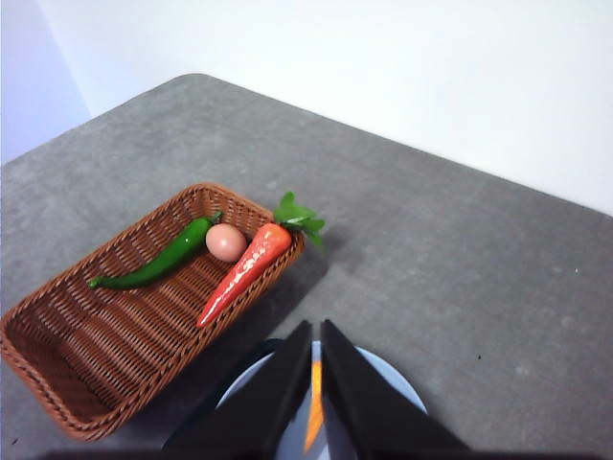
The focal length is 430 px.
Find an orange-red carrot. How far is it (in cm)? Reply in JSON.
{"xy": [271, 241], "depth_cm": 46.6}
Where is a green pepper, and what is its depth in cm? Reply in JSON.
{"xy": [190, 239], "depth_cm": 53.5}
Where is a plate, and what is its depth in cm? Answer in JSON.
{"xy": [292, 440], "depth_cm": 8.3}
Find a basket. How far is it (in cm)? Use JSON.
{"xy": [97, 352], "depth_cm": 46.0}
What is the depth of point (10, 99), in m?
1.029
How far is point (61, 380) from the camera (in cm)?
41.2
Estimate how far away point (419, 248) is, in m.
0.553
